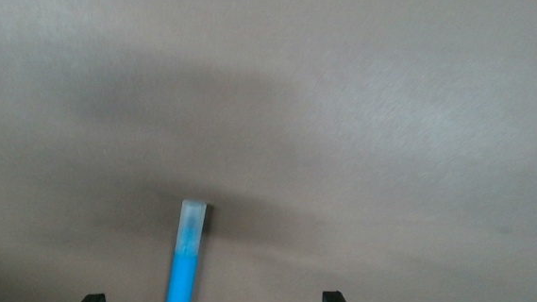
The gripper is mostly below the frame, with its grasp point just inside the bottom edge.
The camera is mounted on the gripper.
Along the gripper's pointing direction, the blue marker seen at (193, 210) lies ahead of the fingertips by 7.0 cm.
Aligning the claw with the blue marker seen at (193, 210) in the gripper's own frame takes 1.7 cm to the left and 2.3 cm up.
